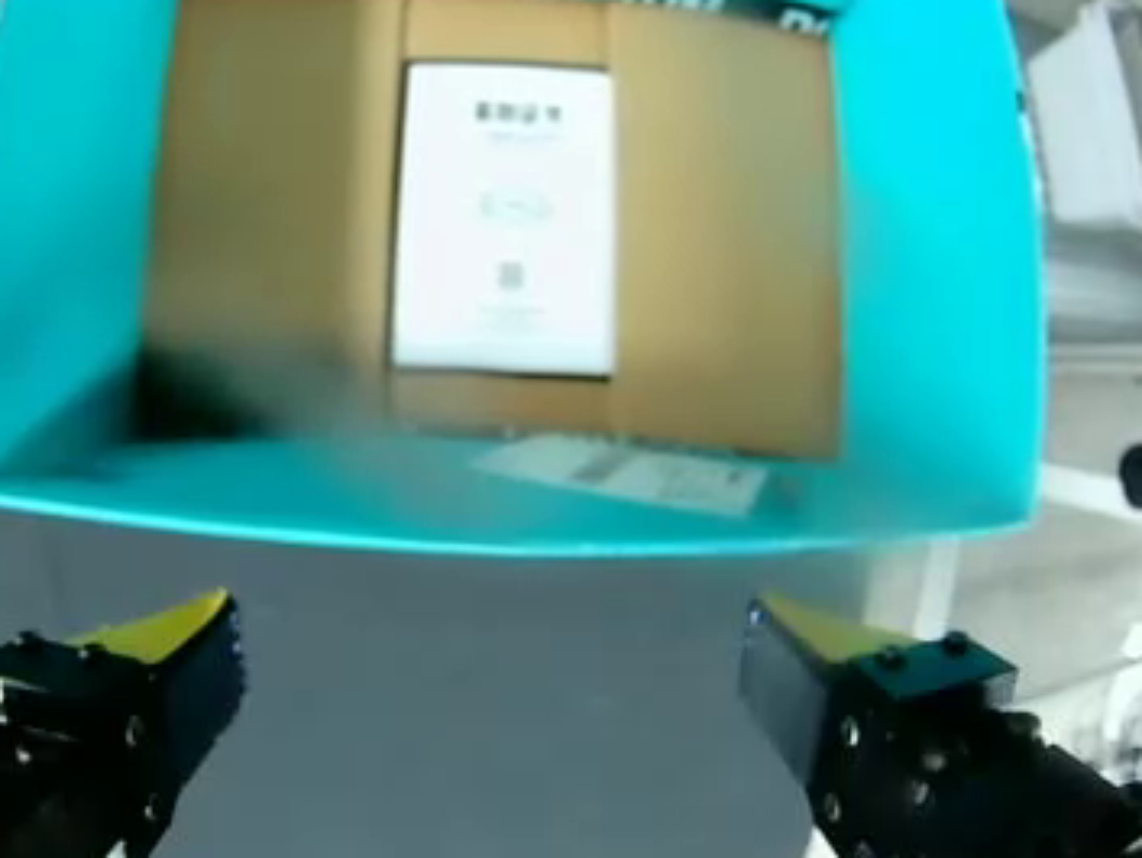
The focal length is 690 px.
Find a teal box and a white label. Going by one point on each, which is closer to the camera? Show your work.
Teal box: at (14, 186), depth ~ 21.6 cm
White label: at (506, 218), depth ~ 34.7 cm
Compare the depths: 21.6 < 34.7
Closer to the camera: teal box
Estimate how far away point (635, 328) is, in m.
0.347
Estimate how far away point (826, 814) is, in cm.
7.6
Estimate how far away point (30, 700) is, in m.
0.061
